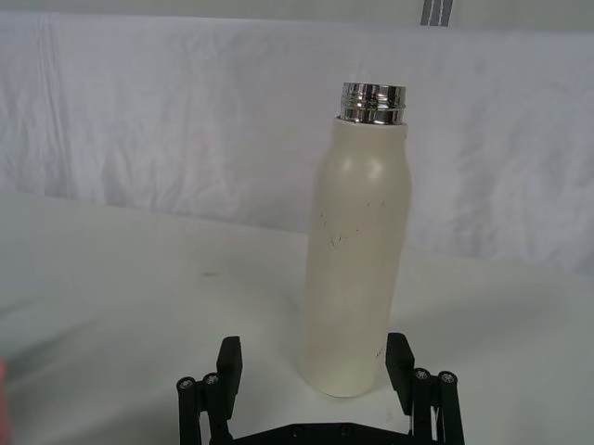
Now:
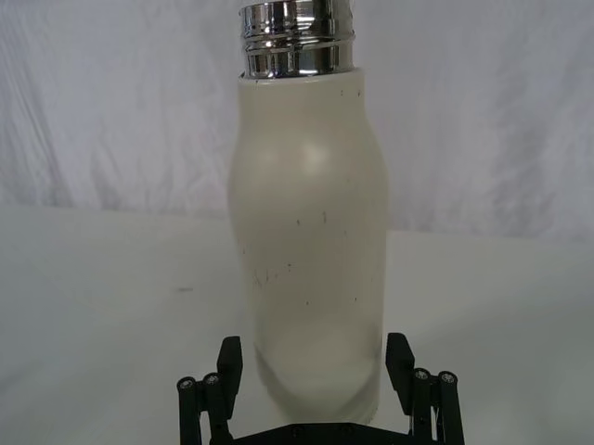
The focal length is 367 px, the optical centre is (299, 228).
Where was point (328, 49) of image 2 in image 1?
[392, 112]
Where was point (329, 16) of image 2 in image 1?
[395, 95]
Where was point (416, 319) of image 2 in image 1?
[397, 308]
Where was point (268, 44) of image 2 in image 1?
[359, 104]
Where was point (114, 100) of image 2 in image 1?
[140, 110]
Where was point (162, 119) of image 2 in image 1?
[183, 131]
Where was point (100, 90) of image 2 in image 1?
[128, 99]
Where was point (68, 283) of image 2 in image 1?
[95, 264]
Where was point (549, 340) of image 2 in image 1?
[493, 326]
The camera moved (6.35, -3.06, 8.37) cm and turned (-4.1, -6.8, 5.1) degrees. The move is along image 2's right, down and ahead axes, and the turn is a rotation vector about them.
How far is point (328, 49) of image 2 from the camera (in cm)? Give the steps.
Same point in image 1: (392, 112)
Lens distortion: small
Corrected for the turn = (392, 112) rotated by (4.1, 6.8, -5.1) degrees = (430, 67)
Parallax in x = 430 - 328 = 102 px
Pixels from centre = 430 - 299 = 131 px
Depth = (focal length * move right - pixels from centre * move ahead) / parallax = (367 * 6.35 - 131 * 8.37) / 102 = (2330.45 - 1096.47) / 102 = 1233.98 / 102 = 12.1 cm
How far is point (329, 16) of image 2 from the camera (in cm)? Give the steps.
Same point in image 1: (395, 95)
Lens distortion: small
Corrected for the turn = (395, 95) rotated by (4.1, 6.8, -5.1) degrees = (432, 48)
Parallax in x = 432 - 329 = 103 px
Pixels from centre = 432 - 299 = 133 px
Depth = (focal length * move right - pixels from centre * move ahead) / parallax = (367 * 6.35 - 133 * 8.37) / 103 = (2330.45 - 1113.21) / 103 = 1217.24 / 103 = 11.8 cm
